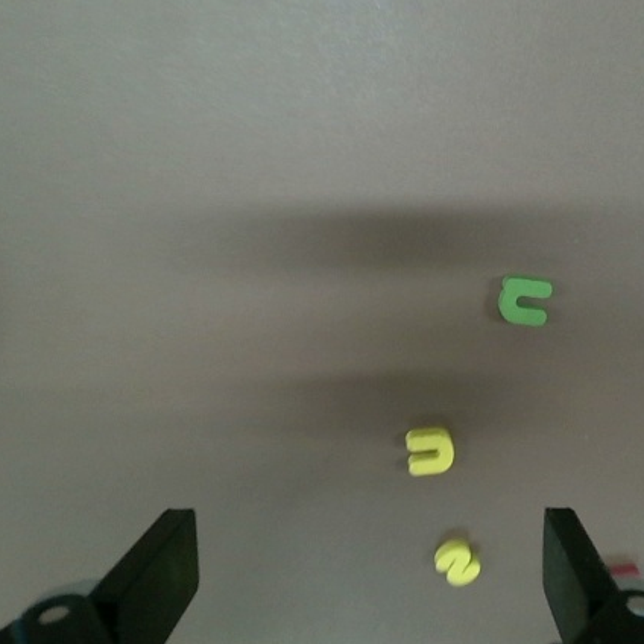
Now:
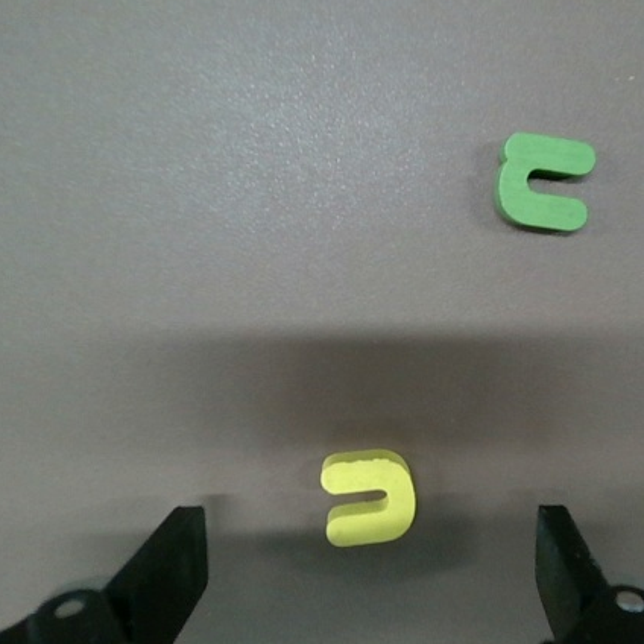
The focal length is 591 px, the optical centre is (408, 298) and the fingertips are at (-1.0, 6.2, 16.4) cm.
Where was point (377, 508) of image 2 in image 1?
[434, 457]
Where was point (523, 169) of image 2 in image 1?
[514, 296]
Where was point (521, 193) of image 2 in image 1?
[512, 308]
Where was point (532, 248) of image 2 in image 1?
[517, 334]
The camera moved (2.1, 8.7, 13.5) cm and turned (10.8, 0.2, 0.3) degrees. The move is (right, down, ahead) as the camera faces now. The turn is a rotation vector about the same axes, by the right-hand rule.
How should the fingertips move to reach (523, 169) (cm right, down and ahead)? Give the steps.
In image 1: (514, 296)
Lens distortion: small
Corrected for the turn = (514, 296) rotated by (-10.8, -0.2, -0.3) degrees = (514, 408)
Parallax in y = 408 - 169 = 239 px
Pixels from centre = 408 - 298 = 110 px
Depth = (focal length * move down - pixels from centre * move ahead) / parallax = (591 * 8.7 - 110 * 13.5) / 239 = (5141.7 - 1485) / 239 = 3656.7 / 239 = 15.3 cm
Right of the camera = (x - centre x) * depth / focal length = (523 - 408) * 15.3 / 591 = 3.0 cm
Down from the camera = (y - centre y) * depth / focal length = (169 - 298) * 15.3 / 591 = -3.3 cm
Offset = (right, down, depth) - fingertips = (3.0, -3.3, 15.3) - (-1.0, 6.2, 16.4) = (4.0, -9.5, -1.1) cm
Between the fingers? no
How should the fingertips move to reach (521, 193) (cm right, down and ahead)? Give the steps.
In image 1: (512, 308)
Lens distortion: small
Corrected for the turn = (512, 308) rotated by (-10.8, -0.2, -0.3) degrees = (512, 421)
Parallax in y = 421 - 193 = 228 px
Pixels from centre = 421 - 298 = 123 px
Depth = (focal length * move down - pixels from centre * move ahead) / parallax = (591 * 8.7 - 123 * 13.5) / 228 = (5141.7 - 1660.5) / 228 = 3481.2 / 228 = 15.3 cm
Right of the camera = (x - centre x) * depth / focal length = (521 - 408) * 15.3 / 591 = 2.9 cm
Down from the camera = (y - centre y) * depth / focal length = (193 - 298) * 15.3 / 591 = -2.7 cm
Offset = (right, down, depth) - fingertips = (2.9, -2.7, 15.3) - (-1.0, 6.2, 16.4) = (3.9, -8.9, -1.1) cm
Between the fingers? no
